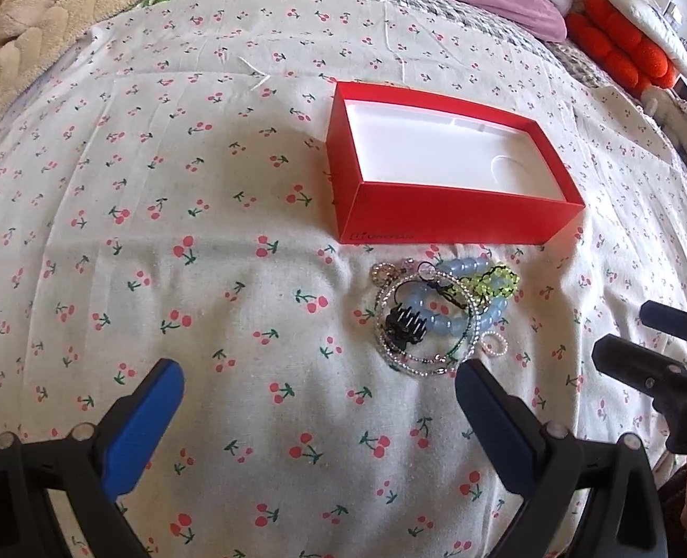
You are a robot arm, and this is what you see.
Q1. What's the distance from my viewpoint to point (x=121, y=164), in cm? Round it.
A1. About 19 cm.

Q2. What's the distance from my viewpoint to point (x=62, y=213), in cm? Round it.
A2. About 17 cm.

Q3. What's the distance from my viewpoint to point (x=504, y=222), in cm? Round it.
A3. About 19 cm.

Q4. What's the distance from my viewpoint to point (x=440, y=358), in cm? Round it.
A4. About 18 cm.

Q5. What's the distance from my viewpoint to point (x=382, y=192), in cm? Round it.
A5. About 16 cm.

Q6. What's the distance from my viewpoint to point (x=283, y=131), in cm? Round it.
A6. About 21 cm.

